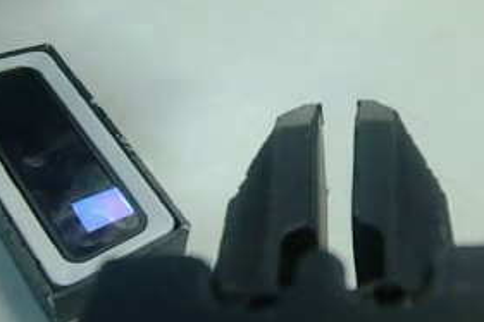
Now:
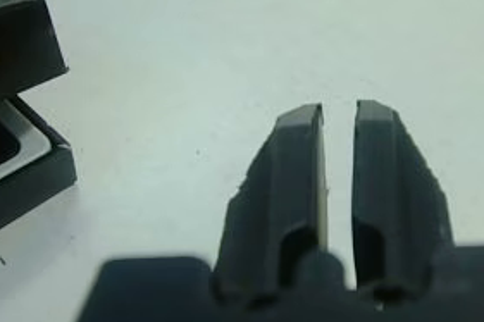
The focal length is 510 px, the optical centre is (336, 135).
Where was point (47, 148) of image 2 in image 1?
[171, 227]
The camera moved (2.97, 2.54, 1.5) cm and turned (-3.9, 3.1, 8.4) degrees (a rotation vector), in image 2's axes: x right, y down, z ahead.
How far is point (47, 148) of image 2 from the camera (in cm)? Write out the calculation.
In image 1: (171, 227)
Lens distortion: small
Corrected for the turn = (171, 227) rotated by (3.9, -3.1, -8.4) degrees = (155, 218)
Disparity in x = 155 − 47 = 108 px
Pixels from centre = 155 − 336 = -181 px
Depth = (focal length × move right − pixels from centre × move ahead) / disparity = (510 × 2.97 − (-181) × 1.5) / 108 = (1514.7 − (-271.5)) / 108 = 1786.2 / 108 = 16.5 cm
